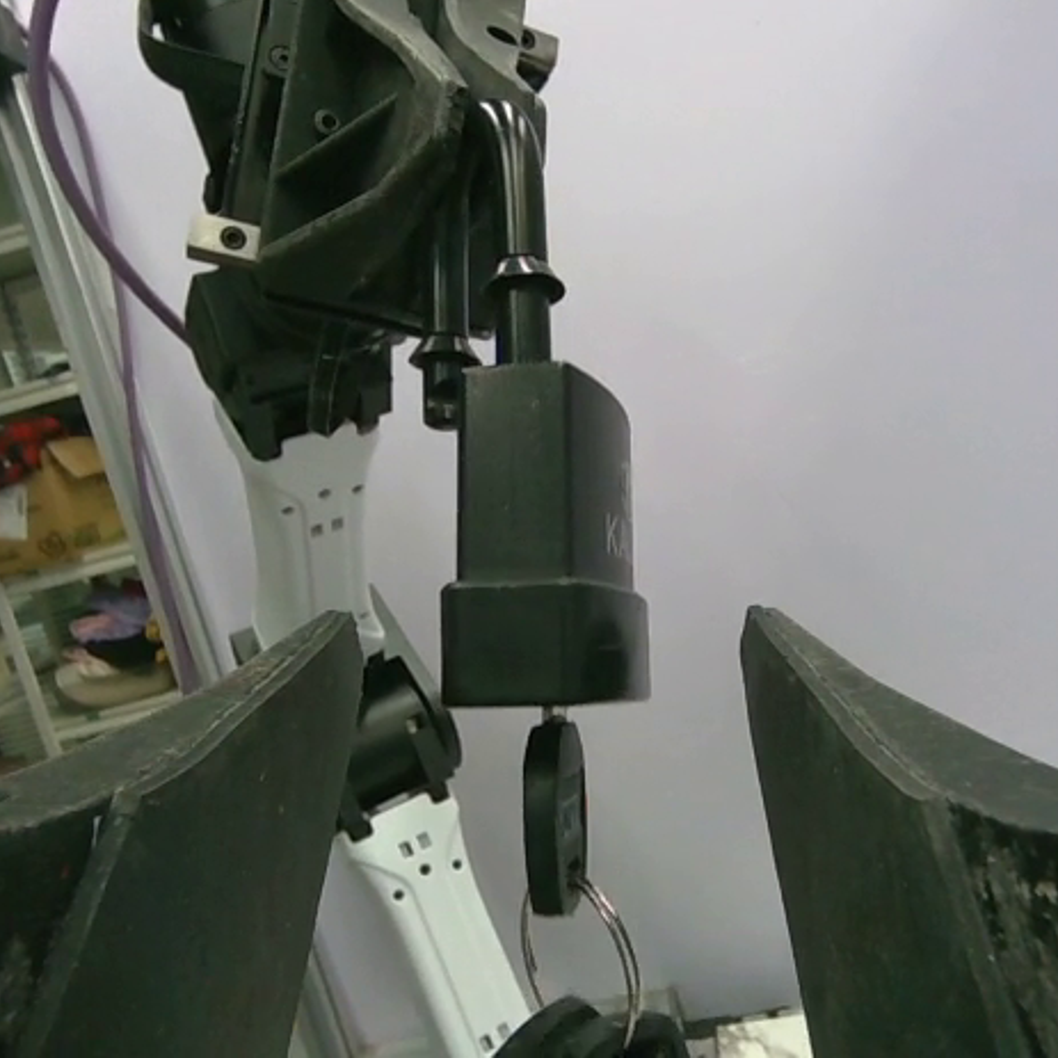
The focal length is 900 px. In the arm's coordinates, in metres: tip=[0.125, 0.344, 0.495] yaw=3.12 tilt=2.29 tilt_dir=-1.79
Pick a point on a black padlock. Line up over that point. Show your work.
Black padlock: at (542, 606)
Spot straight below the gripper: (550, 633)
Offset right in the image ≈ 0.001 m
Offset up in the image ≈ -0.017 m, after correcting for the viewing angle (in raw pixels, the point is above the landing spot)
Image right, in the arm's axes = (cos(yaw), sin(yaw)) = (cos(3.12), sin(3.12)) = (-1.000, 0.022)
Image up, in the arm's axes = (-sin(yaw), cos(yaw)) = (-0.022, -1.000)
Move = offset right × image right + offset up × image up = 0.001 × (-1.000, 0.022) + (-0.017) × (-0.022, -1.000) = (-0.001, 0.017) m
Target = tip + move = (0.125, 0.344) + (-0.001, 0.017) = (0.124, 0.361) m
Distance to move = √((-0.001)² + 0.017²) = 0.017 m
Lined up to begin with (within 0.02 m)? 0.017 < 0.02, so yes
